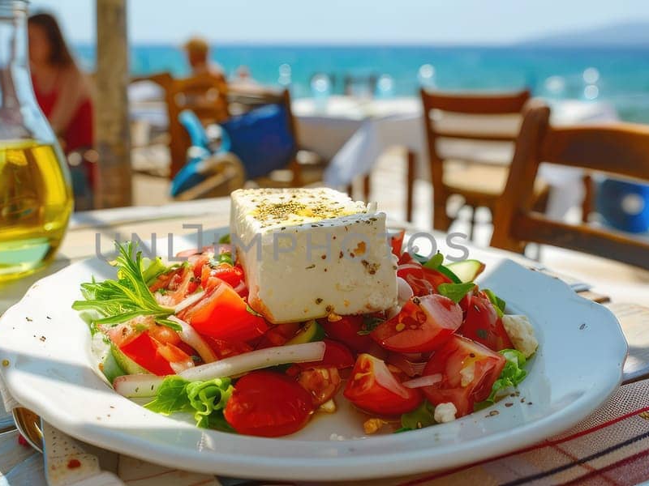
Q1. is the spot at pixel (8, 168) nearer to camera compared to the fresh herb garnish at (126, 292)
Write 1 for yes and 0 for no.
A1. 0

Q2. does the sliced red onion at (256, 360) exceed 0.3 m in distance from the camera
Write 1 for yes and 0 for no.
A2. 1

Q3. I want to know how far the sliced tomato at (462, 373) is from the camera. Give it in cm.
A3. Approximately 42 cm

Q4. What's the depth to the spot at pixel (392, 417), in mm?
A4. Approximately 426 mm

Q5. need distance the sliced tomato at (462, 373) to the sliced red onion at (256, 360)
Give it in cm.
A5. Approximately 10 cm

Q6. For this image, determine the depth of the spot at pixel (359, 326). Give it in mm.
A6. Approximately 487 mm

